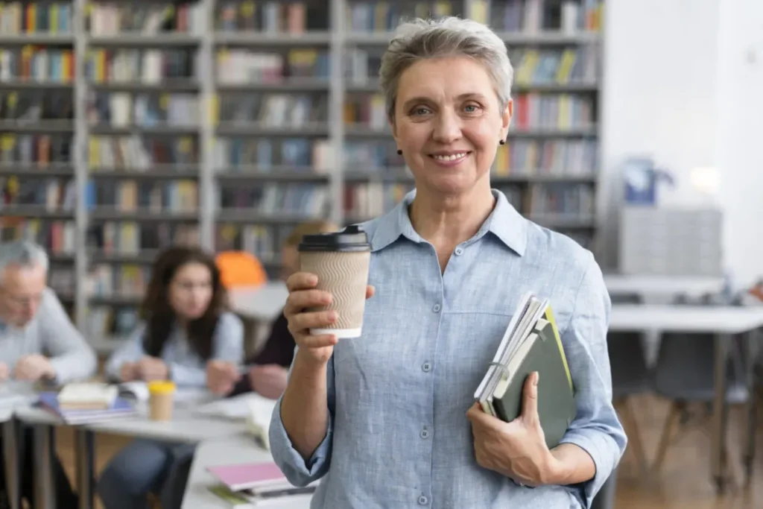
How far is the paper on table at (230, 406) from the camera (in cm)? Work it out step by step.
Edge pixels: (195, 410), (274, 404)
Real size ~ 23.9 cm
Apparent size = sqrt((274 - 195)**2 + (410 - 404)**2) = 79 px
Focal length ~ 870 px
Depth = focal length * real size / apparent size = 870 * 23.9 / 79 = 263.2 cm
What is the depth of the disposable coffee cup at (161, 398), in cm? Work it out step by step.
Edge pixels: (161, 379), (161, 421)
Real size ~ 12.3 cm
Apparent size = 421 - 379 = 42 px
Depth = focal length * real size / apparent size = 870 * 12.3 / 42 = 254.8 cm
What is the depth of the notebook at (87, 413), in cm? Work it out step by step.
Edge pixels: (36, 404), (135, 411)
Real size ~ 30.1 cm
Apparent size = sqrt((135 - 36)**2 + (411 - 404)**2) = 99 px
Depth = focal length * real size / apparent size = 870 * 30.1 / 99 = 264.5 cm
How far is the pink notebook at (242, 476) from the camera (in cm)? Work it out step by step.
Edge pixels: (207, 469), (287, 484)
Real size ~ 18.3 cm
Apparent size = sqrt((287 - 207)**2 + (484 - 469)**2) = 81 px
Depth = focal length * real size / apparent size = 870 * 18.3 / 81 = 196.6 cm
